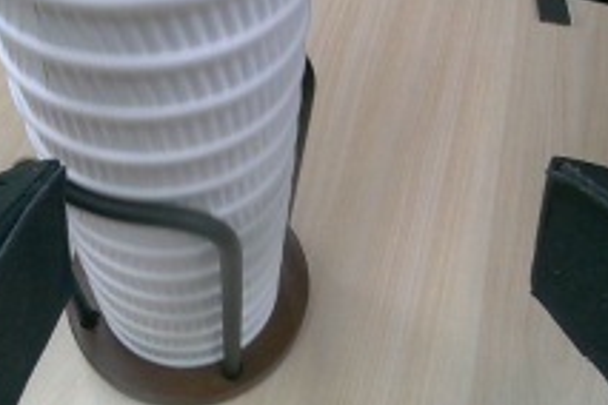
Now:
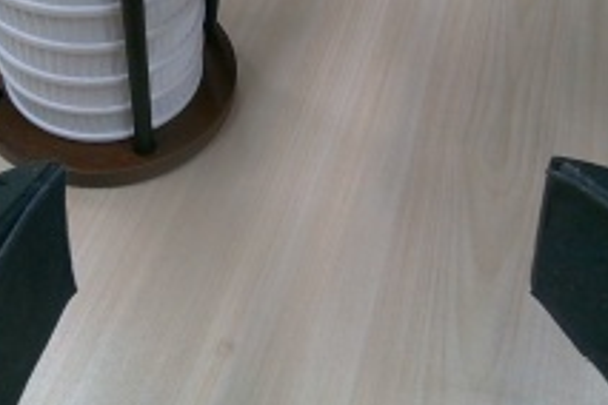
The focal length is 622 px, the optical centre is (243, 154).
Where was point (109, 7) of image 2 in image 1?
[209, 294]
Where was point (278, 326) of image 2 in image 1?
out of view
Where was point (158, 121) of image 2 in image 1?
[244, 342]
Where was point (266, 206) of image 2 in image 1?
out of view
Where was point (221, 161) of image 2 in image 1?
[300, 371]
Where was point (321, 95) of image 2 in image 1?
[386, 289]
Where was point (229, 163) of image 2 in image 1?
[308, 373]
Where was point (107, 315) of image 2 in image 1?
out of view
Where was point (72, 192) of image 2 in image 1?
out of view
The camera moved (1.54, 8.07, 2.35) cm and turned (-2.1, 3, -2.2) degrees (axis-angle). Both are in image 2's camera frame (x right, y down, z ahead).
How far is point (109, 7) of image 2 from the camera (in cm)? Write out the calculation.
Match in image 1: (209, 294)
Lens distortion: small
Corrected for the turn = (209, 294) rotated by (2.1, -3, 2.2) degrees = (172, 269)
Parallax in y = 269 - 7 = 262 px
Pixels from centre = 269 - 154 = 115 px
Depth = (focal length × move down - pixels from centre × move ahead) / parallax = (622 × 8.07 - 115 × 2.35) / 262 = (5019.54 - 270.25) / 262 = 4749.29 / 262 = 18.1 cm
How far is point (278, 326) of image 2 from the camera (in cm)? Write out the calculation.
Match in image 1: out of view, so can't triangulate
Estimated depth ≈ 20.6 cm
